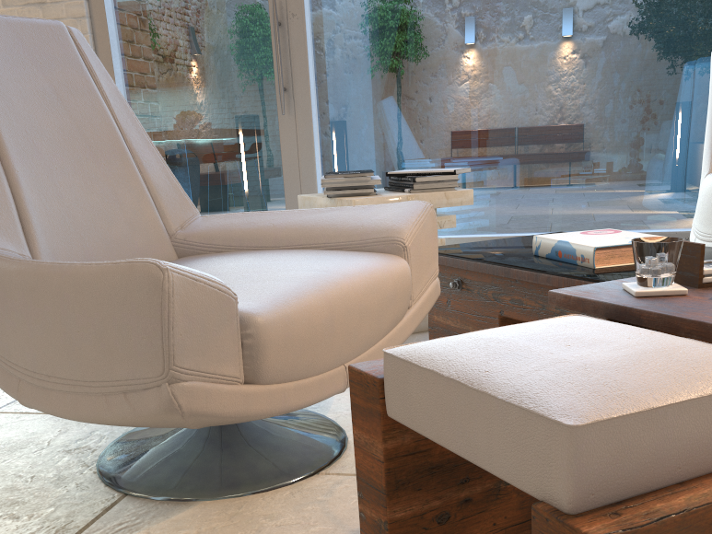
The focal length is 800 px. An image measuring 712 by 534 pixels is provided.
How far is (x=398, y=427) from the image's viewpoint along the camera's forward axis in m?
1.15

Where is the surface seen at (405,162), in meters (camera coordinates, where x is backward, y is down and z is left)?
(-4.02, -0.49, -0.24)

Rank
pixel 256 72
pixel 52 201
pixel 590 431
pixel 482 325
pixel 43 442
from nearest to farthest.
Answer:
1. pixel 590 431
2. pixel 52 201
3. pixel 43 442
4. pixel 482 325
5. pixel 256 72

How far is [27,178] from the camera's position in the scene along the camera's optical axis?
1834mm

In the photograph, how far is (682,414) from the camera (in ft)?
2.71

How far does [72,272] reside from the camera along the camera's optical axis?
131 centimetres

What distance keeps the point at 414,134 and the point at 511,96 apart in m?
0.48

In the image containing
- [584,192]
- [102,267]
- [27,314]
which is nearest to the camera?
[102,267]

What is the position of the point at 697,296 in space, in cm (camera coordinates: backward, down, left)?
(-142, 5, -61)

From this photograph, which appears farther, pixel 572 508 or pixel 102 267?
pixel 102 267

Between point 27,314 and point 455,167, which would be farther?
point 455,167

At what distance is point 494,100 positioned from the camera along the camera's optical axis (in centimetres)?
388

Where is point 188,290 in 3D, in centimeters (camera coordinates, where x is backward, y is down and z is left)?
(-126, 4, 26)

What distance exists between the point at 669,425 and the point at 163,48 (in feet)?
12.6

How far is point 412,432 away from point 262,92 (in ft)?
10.6

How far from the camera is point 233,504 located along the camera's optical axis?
1562mm

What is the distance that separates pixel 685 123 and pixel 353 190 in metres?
1.70

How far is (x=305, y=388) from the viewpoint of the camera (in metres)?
1.53

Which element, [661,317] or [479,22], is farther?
[479,22]

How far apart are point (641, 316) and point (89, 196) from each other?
1296mm

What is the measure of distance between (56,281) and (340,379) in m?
0.59

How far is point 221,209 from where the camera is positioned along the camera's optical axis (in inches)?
169

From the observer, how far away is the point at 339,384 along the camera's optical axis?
1.64m
